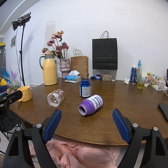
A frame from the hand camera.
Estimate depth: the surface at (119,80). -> 83.7 cm.
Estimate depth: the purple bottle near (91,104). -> 27.9 cm.
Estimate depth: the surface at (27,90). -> 39.9 cm.
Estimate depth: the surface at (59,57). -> 86.5 cm.
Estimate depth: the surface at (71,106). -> 36.1 cm.
